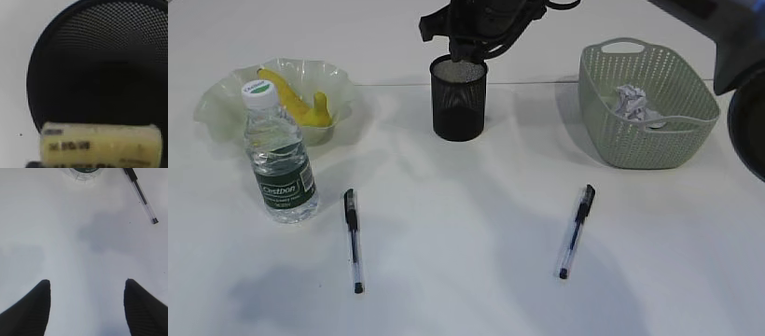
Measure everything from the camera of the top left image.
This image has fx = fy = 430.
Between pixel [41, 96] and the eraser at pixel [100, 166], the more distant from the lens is pixel [41, 96].
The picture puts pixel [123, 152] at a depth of 11.2 cm.
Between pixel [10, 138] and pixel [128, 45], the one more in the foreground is pixel [128, 45].
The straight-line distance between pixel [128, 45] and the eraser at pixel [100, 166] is 11.9 cm.
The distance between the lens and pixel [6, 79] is 28.9 cm.
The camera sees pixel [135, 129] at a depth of 11.7 cm.
